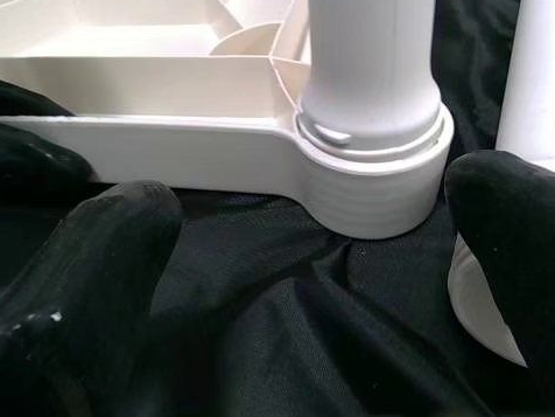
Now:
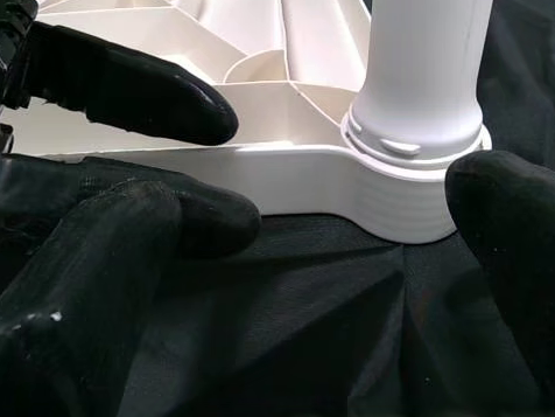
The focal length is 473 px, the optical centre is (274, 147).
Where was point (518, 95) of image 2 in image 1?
[449, 29]
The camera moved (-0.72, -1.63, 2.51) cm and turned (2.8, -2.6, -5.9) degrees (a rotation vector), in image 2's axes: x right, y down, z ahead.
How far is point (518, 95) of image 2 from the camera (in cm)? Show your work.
Match in image 1: (449, 29)
Lens distortion: small
Corrected for the turn = (449, 29) rotated by (-2.8, 2.6, 5.9) degrees = (482, 71)
Disparity in x = 482 - 518 = -36 px
Pixels from centre = 482 - 274 = 208 px
Depth = (focal length × move right - pixels from centre × move ahead) / disparity = (473 × (-0.72) - 208 × 2.51) / (-36) = (-340.56 - 522.08) / (-36) = -862.64 / (-36) = 24.0 cm
